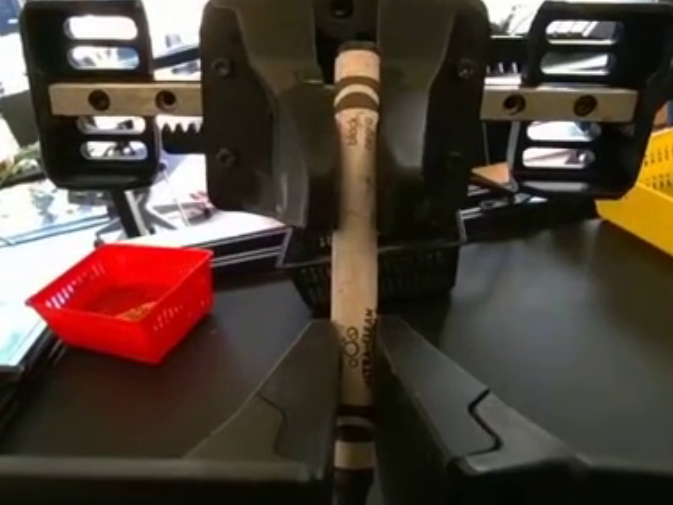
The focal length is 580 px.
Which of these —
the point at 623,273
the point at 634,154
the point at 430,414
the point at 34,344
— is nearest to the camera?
the point at 430,414

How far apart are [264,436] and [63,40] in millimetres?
145

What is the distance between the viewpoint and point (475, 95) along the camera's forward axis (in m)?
0.15

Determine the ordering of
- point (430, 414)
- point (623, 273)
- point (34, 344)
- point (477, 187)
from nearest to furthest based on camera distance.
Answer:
point (430, 414)
point (623, 273)
point (34, 344)
point (477, 187)

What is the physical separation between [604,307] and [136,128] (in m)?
0.38

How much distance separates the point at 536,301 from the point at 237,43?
14.77 inches

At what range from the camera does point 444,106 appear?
0.497 feet

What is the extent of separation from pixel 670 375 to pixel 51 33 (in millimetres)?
380

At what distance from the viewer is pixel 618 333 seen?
0.41 meters

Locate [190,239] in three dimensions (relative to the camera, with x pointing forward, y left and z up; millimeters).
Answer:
(691, 179, 16)

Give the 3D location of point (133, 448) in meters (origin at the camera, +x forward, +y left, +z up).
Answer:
(0.397, 0.145, -0.139)

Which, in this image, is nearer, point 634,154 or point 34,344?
point 634,154

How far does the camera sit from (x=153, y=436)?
1.331ft

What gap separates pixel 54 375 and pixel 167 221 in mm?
2136

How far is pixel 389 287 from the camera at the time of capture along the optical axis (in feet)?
1.62

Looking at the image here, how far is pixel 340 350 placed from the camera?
9.4 cm

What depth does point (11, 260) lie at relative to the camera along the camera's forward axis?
322.2cm

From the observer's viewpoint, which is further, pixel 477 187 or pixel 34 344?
pixel 477 187

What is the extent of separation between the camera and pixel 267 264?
1.960 ft

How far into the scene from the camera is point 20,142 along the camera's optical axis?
6.532 feet

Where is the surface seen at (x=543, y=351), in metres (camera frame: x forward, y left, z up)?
(0.412, -0.139, -0.068)

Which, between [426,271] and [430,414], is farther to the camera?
[426,271]

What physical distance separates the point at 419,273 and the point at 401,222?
14.89 inches
